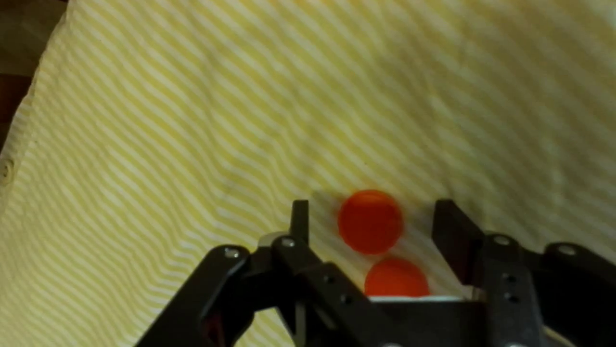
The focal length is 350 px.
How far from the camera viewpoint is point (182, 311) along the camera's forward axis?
9.0 cm

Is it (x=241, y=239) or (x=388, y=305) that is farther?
(x=241, y=239)

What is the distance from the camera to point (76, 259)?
23.7 centimetres

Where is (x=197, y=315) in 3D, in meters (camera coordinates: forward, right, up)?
(0.088, -0.028, -0.035)

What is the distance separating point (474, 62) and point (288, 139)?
0.290ft

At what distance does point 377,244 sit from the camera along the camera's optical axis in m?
0.17

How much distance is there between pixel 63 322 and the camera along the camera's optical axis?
0.814ft

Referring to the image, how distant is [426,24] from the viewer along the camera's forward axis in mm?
141

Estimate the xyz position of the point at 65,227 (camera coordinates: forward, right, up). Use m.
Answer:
(0.235, -0.163, -0.034)

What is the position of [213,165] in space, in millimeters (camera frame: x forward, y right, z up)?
(193, -53, 6)

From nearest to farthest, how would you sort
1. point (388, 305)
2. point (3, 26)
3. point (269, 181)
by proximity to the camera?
point (388, 305), point (269, 181), point (3, 26)

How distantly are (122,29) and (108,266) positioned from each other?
14.7cm

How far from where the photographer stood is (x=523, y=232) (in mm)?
152

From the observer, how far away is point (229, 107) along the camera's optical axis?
0.602ft

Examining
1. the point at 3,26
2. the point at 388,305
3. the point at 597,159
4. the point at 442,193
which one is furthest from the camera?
the point at 3,26

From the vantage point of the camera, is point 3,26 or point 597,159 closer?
point 597,159

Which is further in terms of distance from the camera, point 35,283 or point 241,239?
point 35,283

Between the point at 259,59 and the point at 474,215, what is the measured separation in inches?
4.89

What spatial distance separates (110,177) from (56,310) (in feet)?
0.37

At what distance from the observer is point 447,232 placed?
0.15m

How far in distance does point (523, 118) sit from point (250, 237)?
141 millimetres

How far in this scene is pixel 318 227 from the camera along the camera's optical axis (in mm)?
182

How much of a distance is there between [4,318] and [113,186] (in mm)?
153
